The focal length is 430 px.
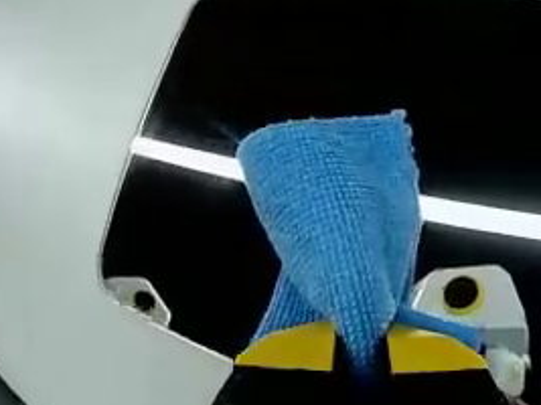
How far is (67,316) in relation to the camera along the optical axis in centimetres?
19.3

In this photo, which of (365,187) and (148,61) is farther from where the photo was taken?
(148,61)

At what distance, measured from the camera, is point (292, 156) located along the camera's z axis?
12.0cm

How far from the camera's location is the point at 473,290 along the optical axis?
11.9 cm

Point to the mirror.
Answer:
[477,148]

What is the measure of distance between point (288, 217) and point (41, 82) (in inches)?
8.63

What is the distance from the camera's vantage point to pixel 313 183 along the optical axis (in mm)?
113

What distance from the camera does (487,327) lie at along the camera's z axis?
11.4cm

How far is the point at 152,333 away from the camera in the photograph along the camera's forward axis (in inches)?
6.70

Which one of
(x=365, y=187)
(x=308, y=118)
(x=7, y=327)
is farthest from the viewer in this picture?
(x=7, y=327)

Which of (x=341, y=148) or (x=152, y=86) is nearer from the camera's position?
(x=341, y=148)

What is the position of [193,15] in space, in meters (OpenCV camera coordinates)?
(-0.041, -0.091, 0.196)

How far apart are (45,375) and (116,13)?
0.685ft

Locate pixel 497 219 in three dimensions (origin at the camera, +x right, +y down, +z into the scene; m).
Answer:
(0.071, 0.007, 0.121)

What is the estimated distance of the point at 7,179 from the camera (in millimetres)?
239

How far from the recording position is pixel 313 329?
0.100 metres

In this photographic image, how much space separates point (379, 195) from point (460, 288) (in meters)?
0.042

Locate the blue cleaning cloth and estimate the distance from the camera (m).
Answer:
(339,219), 0.106 m

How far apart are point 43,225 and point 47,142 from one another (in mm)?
49
